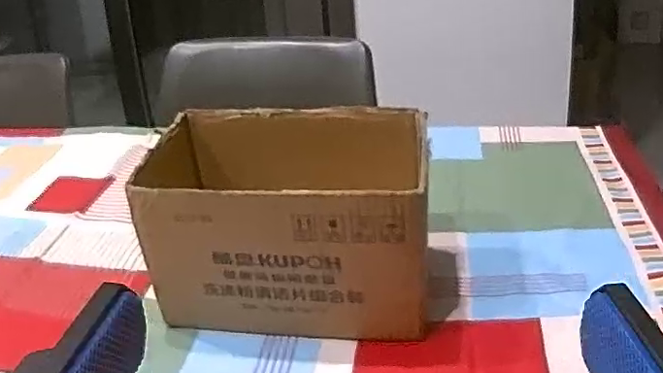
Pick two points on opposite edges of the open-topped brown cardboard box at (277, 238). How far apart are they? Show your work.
Physical size: about 20.7 cm
Edges: (277, 107), (277, 334)
Apparent size = 334 - 107 = 227 px
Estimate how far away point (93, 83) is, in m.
1.907
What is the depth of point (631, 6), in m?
3.385
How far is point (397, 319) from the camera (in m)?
0.461
